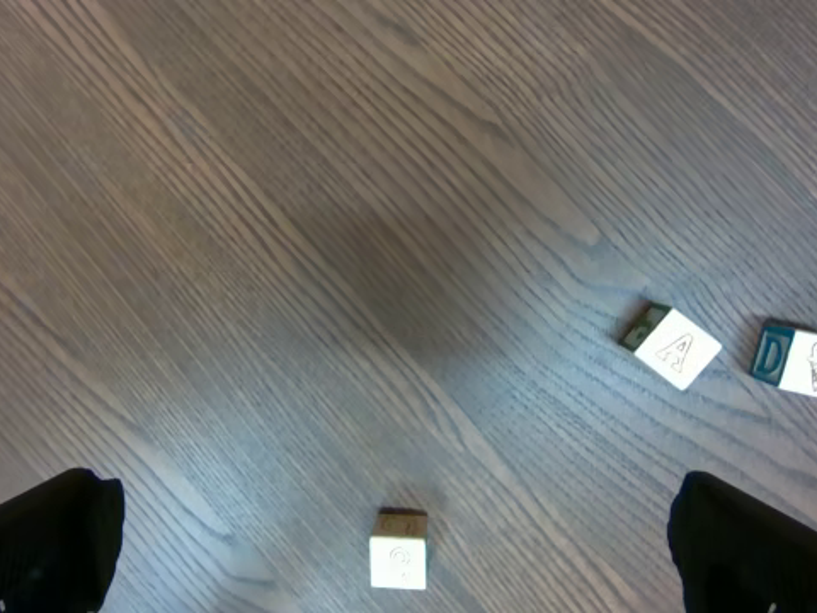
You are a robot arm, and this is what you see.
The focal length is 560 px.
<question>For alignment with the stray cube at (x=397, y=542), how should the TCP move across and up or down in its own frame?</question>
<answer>Move the gripper 0.5 in to the right and 6.9 in down.</answer>
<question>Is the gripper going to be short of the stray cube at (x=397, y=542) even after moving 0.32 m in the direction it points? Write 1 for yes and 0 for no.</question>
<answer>0</answer>
